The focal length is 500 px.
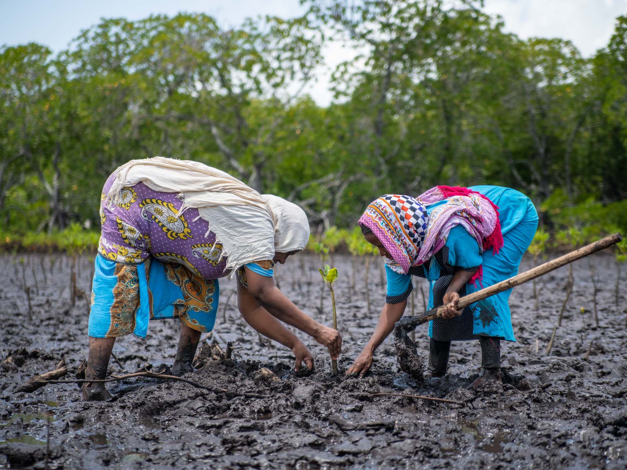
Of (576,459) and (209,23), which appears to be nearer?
(576,459)

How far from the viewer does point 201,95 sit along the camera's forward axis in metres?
14.6

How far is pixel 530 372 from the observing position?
11.1 ft

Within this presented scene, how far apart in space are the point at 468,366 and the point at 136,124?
13383 millimetres

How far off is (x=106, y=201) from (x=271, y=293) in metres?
1.07

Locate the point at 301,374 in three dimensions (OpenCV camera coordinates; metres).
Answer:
(-0.08, 0.92, 3.29)

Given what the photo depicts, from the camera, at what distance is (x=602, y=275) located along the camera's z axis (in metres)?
8.04

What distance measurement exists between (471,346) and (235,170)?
12.6 m

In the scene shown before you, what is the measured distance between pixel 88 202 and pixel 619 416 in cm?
1710

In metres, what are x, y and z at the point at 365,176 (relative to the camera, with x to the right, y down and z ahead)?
(1.43, -1.64, 13.77)

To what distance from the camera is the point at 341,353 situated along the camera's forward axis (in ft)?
13.1

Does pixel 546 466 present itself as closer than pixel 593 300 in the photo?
Yes

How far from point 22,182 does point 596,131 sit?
21201 mm

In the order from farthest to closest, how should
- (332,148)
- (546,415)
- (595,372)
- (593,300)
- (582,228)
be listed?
(332,148) → (582,228) → (593,300) → (595,372) → (546,415)

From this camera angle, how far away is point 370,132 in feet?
46.2

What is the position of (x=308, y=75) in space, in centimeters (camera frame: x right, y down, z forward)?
(-15, -466, 1449)

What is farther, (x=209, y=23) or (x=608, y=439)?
(x=209, y=23)

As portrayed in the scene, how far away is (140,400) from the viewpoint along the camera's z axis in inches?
111

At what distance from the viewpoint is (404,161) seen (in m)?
15.4

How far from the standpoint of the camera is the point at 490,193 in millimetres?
3114

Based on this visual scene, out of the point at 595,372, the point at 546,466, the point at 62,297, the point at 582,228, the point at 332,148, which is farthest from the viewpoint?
the point at 332,148

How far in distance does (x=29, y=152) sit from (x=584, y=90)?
16.7 m

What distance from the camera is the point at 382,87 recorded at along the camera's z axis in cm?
1457
